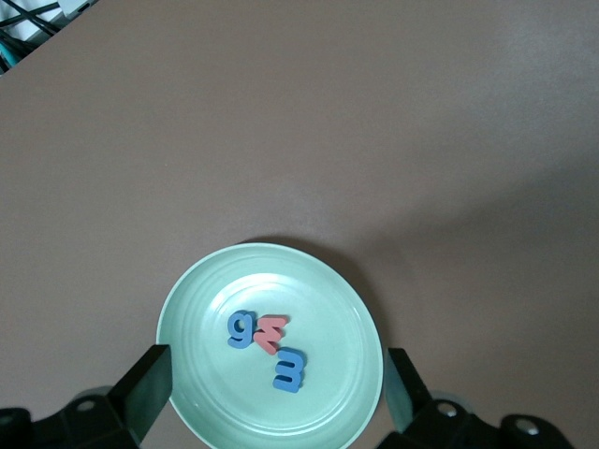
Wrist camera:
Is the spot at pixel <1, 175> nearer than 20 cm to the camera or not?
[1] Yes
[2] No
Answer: [2]
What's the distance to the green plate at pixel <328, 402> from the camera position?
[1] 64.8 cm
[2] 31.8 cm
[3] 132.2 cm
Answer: [2]
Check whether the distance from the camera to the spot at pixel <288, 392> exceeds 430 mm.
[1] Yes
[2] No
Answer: [2]
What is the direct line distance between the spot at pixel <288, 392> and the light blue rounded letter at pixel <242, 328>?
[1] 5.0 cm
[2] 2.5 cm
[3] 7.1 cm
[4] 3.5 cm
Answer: [3]
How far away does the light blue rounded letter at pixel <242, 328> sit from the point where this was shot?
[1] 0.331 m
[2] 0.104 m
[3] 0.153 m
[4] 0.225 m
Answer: [1]
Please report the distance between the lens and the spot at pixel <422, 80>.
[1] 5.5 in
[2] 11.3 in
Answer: [2]
